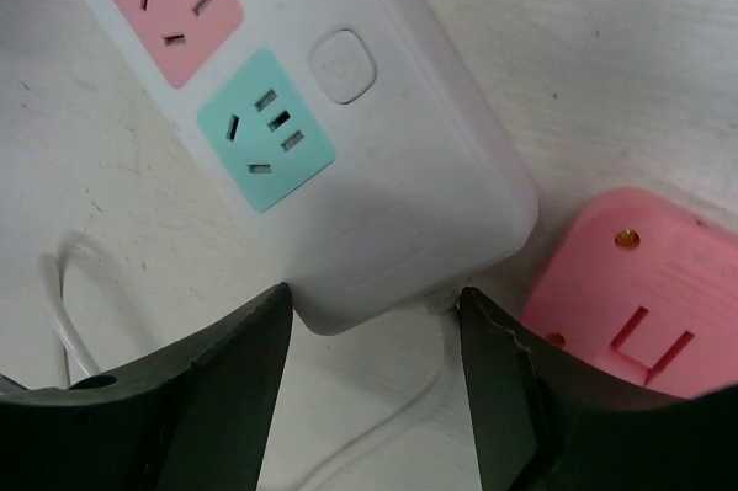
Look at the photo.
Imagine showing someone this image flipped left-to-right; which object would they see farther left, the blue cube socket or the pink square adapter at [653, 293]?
the pink square adapter
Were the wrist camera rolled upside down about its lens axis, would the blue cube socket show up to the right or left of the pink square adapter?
right
